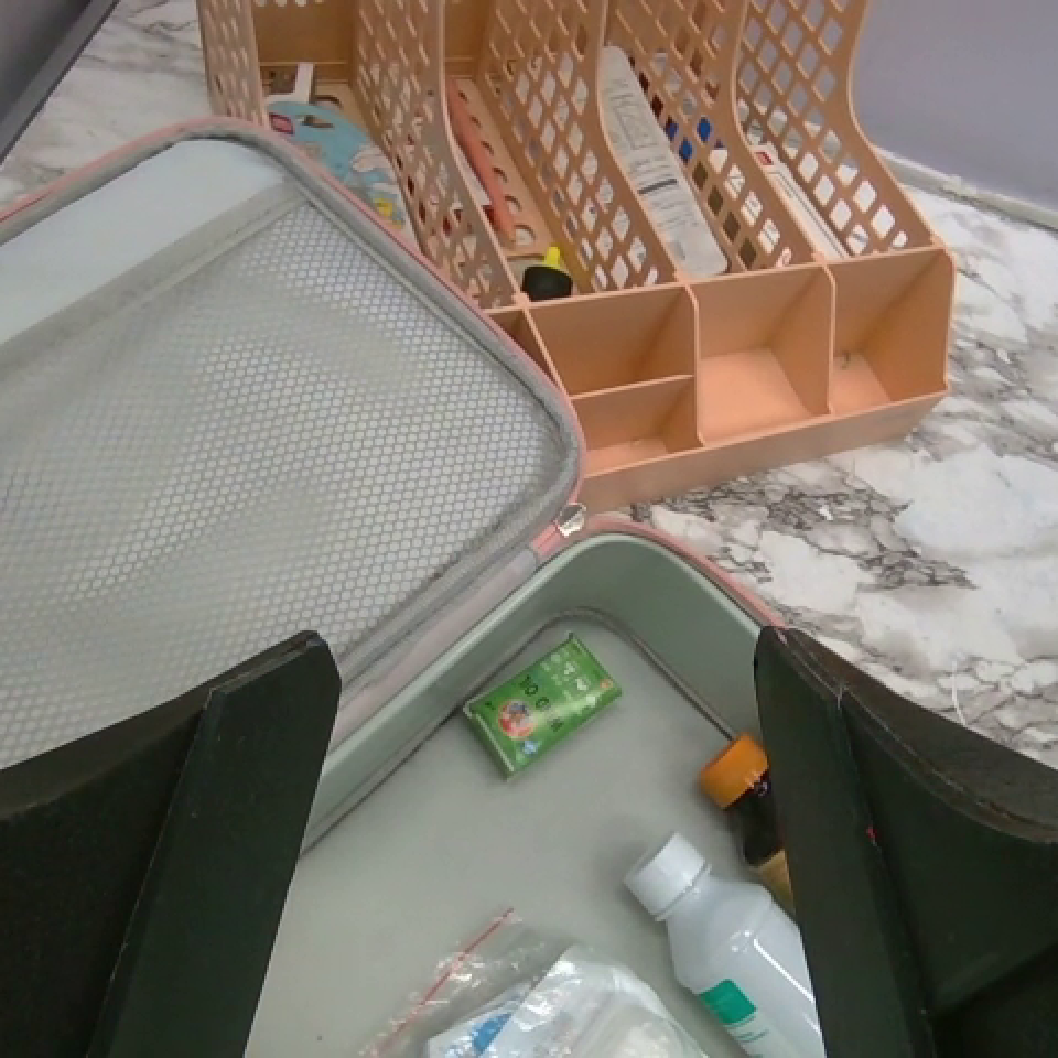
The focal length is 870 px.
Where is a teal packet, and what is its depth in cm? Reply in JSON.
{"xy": [565, 688], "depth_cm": 35.0}
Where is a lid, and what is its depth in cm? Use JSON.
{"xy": [192, 424], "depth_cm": 29.6}
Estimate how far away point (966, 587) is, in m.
0.465
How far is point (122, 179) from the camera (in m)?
0.327
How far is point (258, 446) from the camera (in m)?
0.298
